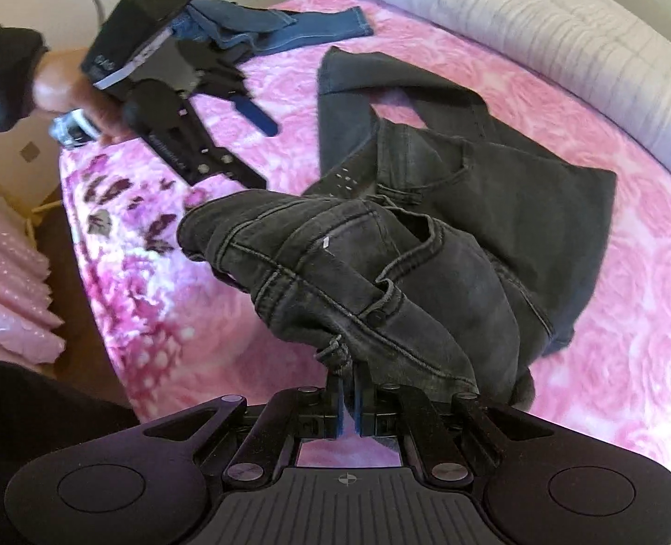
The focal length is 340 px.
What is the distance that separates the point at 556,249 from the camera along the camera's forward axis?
0.290 m

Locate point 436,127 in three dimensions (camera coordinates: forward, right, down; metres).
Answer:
(0.376, 0.121, -0.176)

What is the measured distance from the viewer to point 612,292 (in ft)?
0.898

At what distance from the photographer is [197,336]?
30.0cm

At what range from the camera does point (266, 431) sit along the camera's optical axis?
2.64 inches

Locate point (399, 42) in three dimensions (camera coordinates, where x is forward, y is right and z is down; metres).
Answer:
(0.477, 0.106, -0.388)

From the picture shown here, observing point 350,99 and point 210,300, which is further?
point 350,99

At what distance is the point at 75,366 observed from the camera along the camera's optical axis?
104.9 centimetres

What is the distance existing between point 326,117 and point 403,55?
202mm

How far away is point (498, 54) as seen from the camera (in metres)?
0.450

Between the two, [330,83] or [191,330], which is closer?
[191,330]

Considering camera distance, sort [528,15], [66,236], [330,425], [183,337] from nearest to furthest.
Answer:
1. [330,425]
2. [183,337]
3. [528,15]
4. [66,236]

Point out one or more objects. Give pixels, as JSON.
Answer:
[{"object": "jeans", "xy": [358, 283]}, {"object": "pink pleated skirt", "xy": [9, 283]}]

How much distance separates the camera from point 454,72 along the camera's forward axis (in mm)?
432

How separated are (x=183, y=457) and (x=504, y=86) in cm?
55.1

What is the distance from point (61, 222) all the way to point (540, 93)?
1991 millimetres

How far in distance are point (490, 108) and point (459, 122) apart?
0.227 feet

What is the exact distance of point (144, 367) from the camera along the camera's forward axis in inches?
11.62
